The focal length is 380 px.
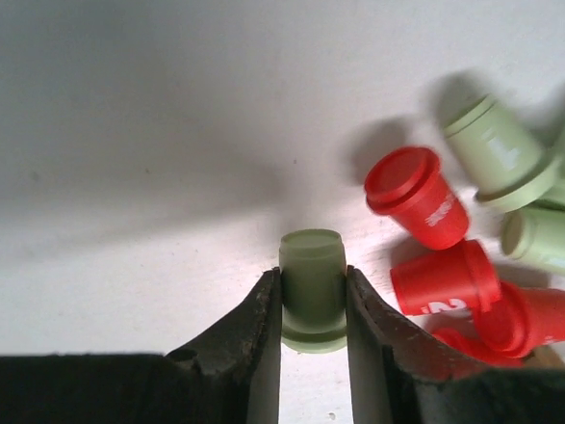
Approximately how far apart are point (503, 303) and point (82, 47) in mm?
224

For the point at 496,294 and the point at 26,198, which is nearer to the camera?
the point at 496,294

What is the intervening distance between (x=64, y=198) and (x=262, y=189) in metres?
0.100

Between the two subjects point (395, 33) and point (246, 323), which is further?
point (395, 33)

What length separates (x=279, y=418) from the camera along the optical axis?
0.748 feet

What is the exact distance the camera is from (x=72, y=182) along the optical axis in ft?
0.616

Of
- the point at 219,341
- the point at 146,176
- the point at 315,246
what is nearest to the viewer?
the point at 219,341

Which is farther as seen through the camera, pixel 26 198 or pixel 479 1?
pixel 26 198

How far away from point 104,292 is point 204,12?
0.151 meters

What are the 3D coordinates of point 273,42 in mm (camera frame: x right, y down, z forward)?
(-4, -74, 166)

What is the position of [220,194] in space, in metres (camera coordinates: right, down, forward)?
(-0.030, -0.009, 0.187)

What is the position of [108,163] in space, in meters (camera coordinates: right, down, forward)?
(-0.084, -0.024, 0.184)

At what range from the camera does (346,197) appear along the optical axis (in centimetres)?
18.5

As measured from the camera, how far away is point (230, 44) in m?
0.167

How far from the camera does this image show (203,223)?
192mm

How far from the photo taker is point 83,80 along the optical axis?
0.569 ft

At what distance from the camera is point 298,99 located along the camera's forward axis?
0.172m

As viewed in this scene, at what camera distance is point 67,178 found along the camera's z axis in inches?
7.37

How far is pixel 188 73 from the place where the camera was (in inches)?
6.72

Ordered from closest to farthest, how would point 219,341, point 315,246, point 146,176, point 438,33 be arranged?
point 219,341
point 315,246
point 438,33
point 146,176

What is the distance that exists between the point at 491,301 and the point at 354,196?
0.254 feet

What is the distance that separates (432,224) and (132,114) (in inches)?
5.68

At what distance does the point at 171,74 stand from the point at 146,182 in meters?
0.052
